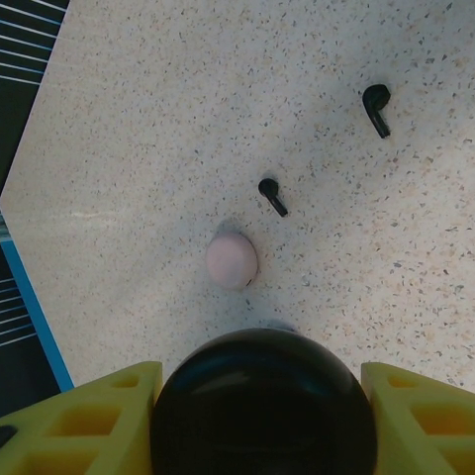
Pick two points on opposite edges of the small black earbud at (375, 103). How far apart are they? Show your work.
Physical size ~ 2.6 cm
Endpoints: (375, 127), (376, 84)
Apparent size = sqrt((376 - 375)**2 + (127 - 84)**2) = 43 px
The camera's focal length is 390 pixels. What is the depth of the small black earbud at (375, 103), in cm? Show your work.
Depth = focal length * physical size / apparent size = 390 * 2.6 / 43 = 23.6 cm
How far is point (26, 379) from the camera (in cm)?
61.7
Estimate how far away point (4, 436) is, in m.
0.06
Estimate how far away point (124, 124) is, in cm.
41.1
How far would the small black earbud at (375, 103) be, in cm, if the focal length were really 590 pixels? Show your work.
Depth = focal length * physical size / apparent size = 590 * 2.6 / 43 = 35.7 cm
